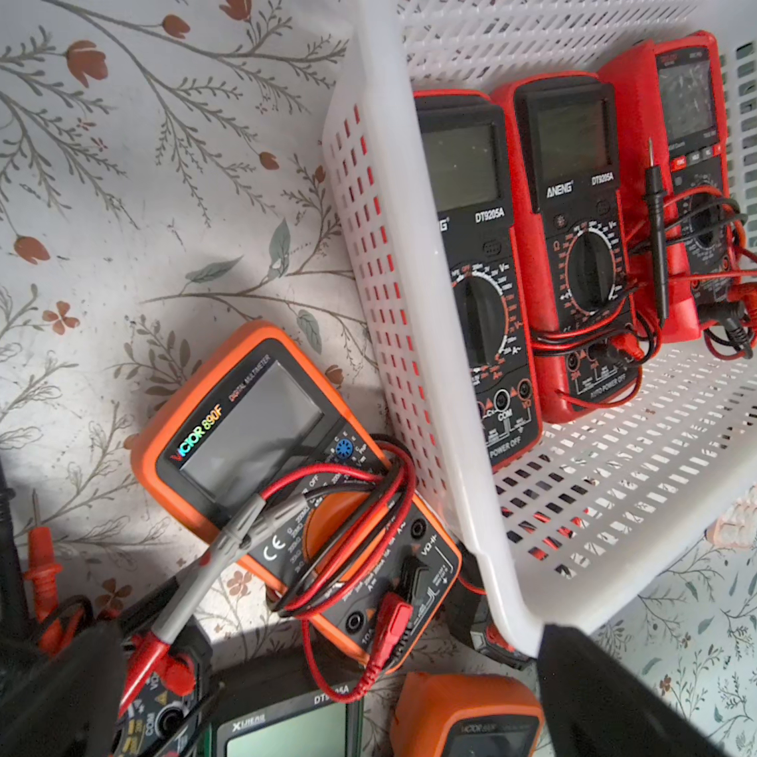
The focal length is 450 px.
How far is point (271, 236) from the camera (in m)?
0.22
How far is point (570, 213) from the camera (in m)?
0.26
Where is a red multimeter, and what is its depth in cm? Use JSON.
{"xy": [561, 114], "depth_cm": 24.6}
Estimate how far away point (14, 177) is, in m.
0.17
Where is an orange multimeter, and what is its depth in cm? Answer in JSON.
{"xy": [468, 723], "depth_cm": 24.5}
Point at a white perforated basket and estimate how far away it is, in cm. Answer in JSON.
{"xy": [627, 479], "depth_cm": 24.1}
